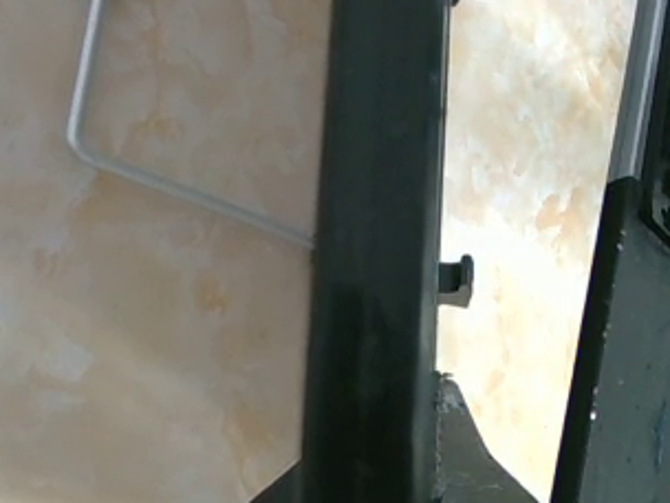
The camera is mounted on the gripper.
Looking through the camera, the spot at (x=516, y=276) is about 419 mm away.
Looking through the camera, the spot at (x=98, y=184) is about 279 mm away.
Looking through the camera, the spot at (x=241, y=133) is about 320 mm away.
